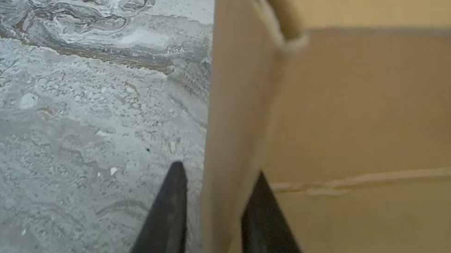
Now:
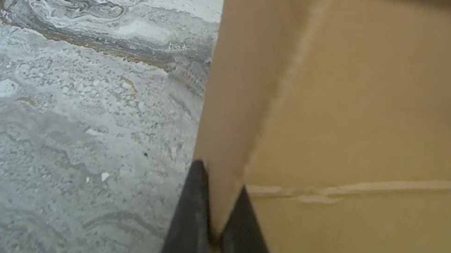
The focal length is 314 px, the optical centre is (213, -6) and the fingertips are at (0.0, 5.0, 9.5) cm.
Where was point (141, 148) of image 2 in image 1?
[144, 145]
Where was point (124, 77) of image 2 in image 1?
[128, 83]
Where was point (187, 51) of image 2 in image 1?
[185, 53]
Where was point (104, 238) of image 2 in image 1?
[114, 223]
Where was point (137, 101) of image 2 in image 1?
[140, 103]
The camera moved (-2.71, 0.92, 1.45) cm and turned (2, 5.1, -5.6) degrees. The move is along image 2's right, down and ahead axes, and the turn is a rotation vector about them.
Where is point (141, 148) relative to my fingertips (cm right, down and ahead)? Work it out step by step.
Same point in image 1: (144, 145)
Lens distortion: small
Corrected for the turn = (144, 145) rotated by (-2, -5.1, 5.6) degrees = (97, 154)
Parallax in x = 97 − 141 = -44 px
Pixels from centre = 97 − 213 = -116 px
Depth = (focal length × move right − pixels from centre × move ahead) ÷ parallax = (314 × (-2.71) − (-116) × 1.45) ÷ (-44) = (-850.94 − (-168.2)) ÷ (-44) = -682.74 ÷ (-44) = 15.5 cm
Right of the camera ≈ -3.6 cm
Down from the camera ≈ 7.1 cm
From the fingertips = (right, down, depth) − fingertips = (-3.6, 7.1, 15.5) − (0.0, 5.0, 9.5) = (-3.6, 2.1, 6.0) cm
Would closing now pinch that exact spot? no
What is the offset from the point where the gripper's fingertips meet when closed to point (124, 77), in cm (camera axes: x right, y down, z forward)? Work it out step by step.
Same point in image 1: (128, 83)
Lens distortion: small
Corrected for the turn = (128, 83) rotated by (-2, -5.1, 5.6) degrees = (87, 87)
Parallax in x = 87 − 124 = -37 px
Pixels from centre = 87 − 213 = -126 px
Depth = (focal length × move right − pixels from centre × move ahead) ÷ parallax = (314 × (-2.71) − (-126) × 1.45) ÷ (-37) = (-850.94 − (-182.7)) ÷ (-37) = -668.24 ÷ (-37) = 18.1 cm
Right of the camera ≈ -5.2 cm
Down from the camera ≈ 4.5 cm
From the fingertips = (right, down, depth) − fingertips = (-5.2, 4.5, 18.1) − (0.0, 5.0, 9.5) = (-5.2, -0.5, 8.6) cm
Would closing now pinch that exact spot? no
